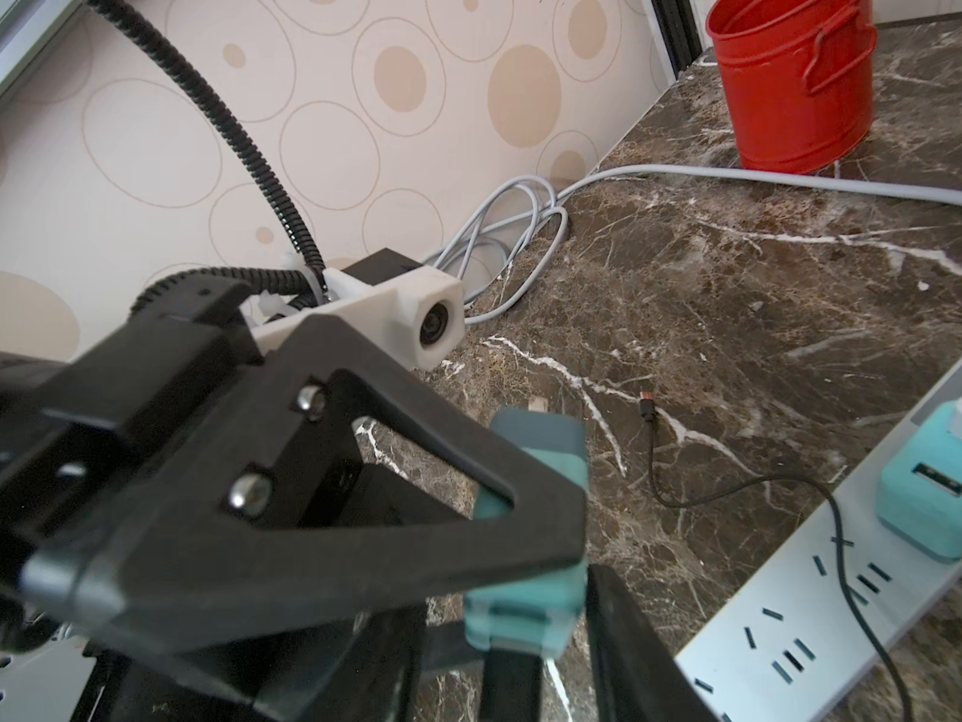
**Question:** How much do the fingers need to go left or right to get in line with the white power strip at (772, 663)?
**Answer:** Right by 111 millimetres

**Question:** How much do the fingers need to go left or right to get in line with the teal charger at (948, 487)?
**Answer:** Right by 147 millimetres

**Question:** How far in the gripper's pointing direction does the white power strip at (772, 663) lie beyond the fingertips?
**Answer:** 36 millimetres

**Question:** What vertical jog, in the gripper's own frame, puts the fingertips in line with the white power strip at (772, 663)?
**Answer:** Down by 94 millimetres

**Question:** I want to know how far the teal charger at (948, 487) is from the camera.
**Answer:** 134 millimetres

